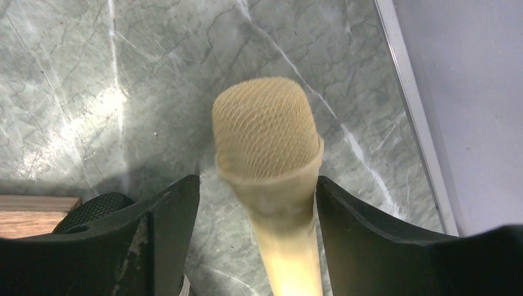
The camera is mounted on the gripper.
Query: Give the depth of the tan microphone relative to the camera.
(A) 6 cm
(B) 11 cm
(C) 2 cm
(D) 4 cm
Result: B
